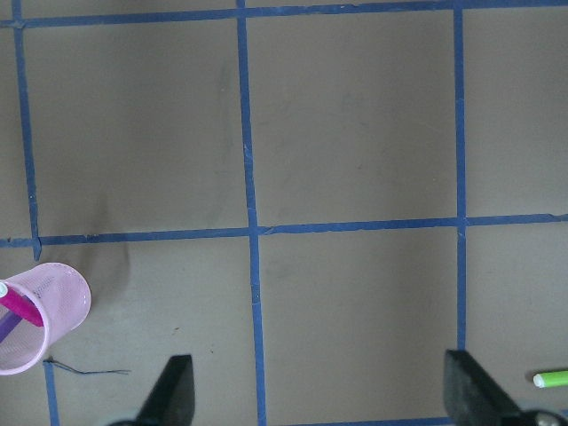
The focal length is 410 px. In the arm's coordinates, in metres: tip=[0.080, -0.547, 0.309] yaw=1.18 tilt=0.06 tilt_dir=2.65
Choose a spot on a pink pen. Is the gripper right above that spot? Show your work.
Pink pen: at (11, 299)
Going straight down, the gripper lands at: (296, 255)
Offset right in the image: about -0.260 m
Offset up in the image: about -0.022 m
Image right, in the arm's axes = (cos(yaw), sin(yaw)) = (cos(1.18), sin(1.18)) = (0.381, 0.925)
Image up, in the arm's axes = (-sin(yaw), cos(yaw)) = (-0.925, 0.381)
Move = offset right * image right + offset up * image up = -0.260 * (0.381, 0.925) + (-0.022) * (-0.925, 0.381) = (-0.079, -0.249) m
Goal = tip + move = (0.080, -0.547) + (-0.079, -0.249) = (0.001, -0.796) m
Distance to move = sqrt((-0.079)^2 + (-0.249)^2) = 0.261 m
Lined up (within 0.02 m)? 0.261 >= 0.02, so no
